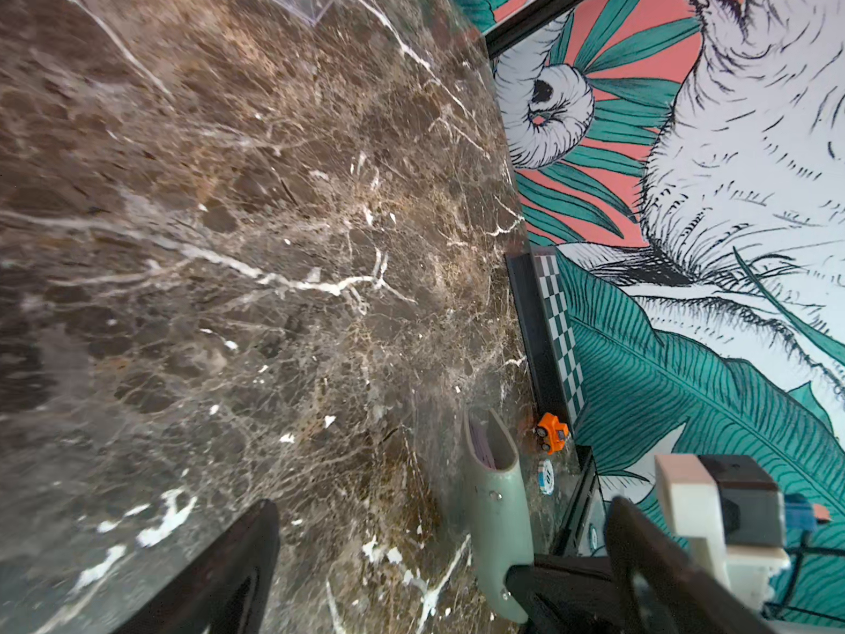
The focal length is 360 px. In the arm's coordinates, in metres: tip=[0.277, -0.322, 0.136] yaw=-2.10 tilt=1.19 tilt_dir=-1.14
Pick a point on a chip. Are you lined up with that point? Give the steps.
Chip: pixel (545, 473)
Where the gripper would land if lowered straight down: (205, 503)
Gap right in the picture ≈ 0.405 m
Gap up in the picture ≈ 0.009 m
Picture right, in the arm's axes = (cos(yaw), sin(yaw)) = (cos(-2.10), sin(-2.10)) = (-0.505, -0.863)
Picture up, in the arm's axes = (-sin(yaw), cos(yaw)) = (0.863, -0.505)
Move = gap right · picture right + gap up · picture up = 0.405 · (-0.505, -0.863) + 0.009 · (0.863, -0.505) = (-0.197, -0.354) m
Goal = tip + move = (0.277, -0.322) + (-0.197, -0.354) = (0.080, -0.676) m
Length of the move = √((-0.197)² + (-0.354)²) = 0.405 m
Lined up (within 0.02 m)? 0.405 ≥ 0.02, so no
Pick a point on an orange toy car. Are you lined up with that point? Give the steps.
Orange toy car: pixel (551, 432)
Where the gripper would land if lowered straight down: (205, 503)
Gap right in the picture ≈ 0.402 m
Gap up in the picture ≈ 0.056 m
Picture right, in the arm's axes = (cos(yaw), sin(yaw)) = (cos(-2.10), sin(-2.10)) = (-0.505, -0.863)
Picture up, in the arm's axes = (-sin(yaw), cos(yaw)) = (0.863, -0.505)
Move = gap right · picture right + gap up · picture up = 0.402 · (-0.505, -0.863) + 0.056 · (0.863, -0.505) = (-0.155, -0.375) m
Goal = tip + move = (0.277, -0.322) + (-0.155, -0.375) = (0.122, -0.697) m
Length of the move = √((-0.155)² + (-0.375)²) = 0.406 m
Lined up (within 0.02 m)? 0.406 ≥ 0.02, so no
